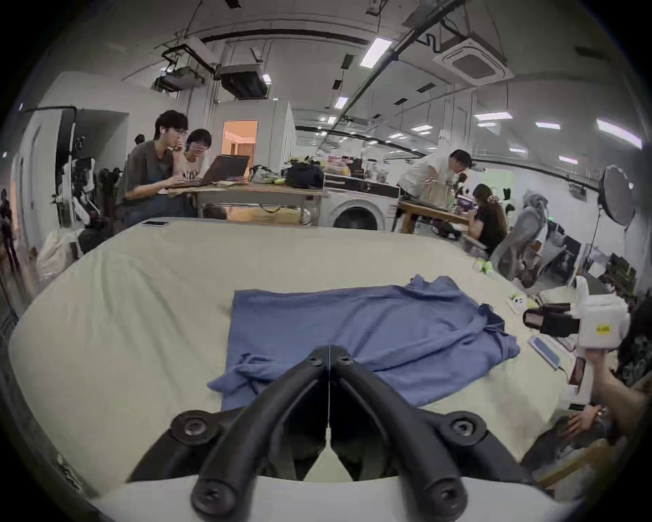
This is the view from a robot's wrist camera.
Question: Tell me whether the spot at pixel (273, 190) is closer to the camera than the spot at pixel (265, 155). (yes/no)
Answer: yes

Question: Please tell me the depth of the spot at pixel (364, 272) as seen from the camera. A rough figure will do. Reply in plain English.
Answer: The distance from the camera to the spot at pixel (364, 272) is 61 cm.

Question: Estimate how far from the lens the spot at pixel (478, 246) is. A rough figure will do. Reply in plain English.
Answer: The camera's distance to the spot at pixel (478, 246) comes out to 112 cm.

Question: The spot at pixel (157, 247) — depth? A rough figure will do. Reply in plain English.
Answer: From where the picture was taken, the spot at pixel (157, 247) is about 52 cm away.

